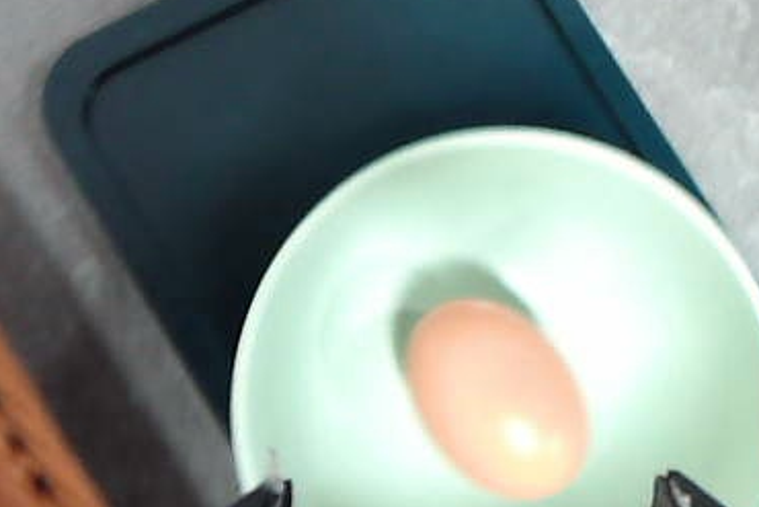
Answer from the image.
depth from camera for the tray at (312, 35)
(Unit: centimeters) 29.6
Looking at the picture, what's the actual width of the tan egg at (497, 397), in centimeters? 4.4
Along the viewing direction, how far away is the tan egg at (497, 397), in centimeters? 26.6
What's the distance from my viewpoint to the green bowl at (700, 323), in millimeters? 259
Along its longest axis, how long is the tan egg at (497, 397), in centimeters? 6.3
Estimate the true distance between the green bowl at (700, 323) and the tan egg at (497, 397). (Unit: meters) 0.061
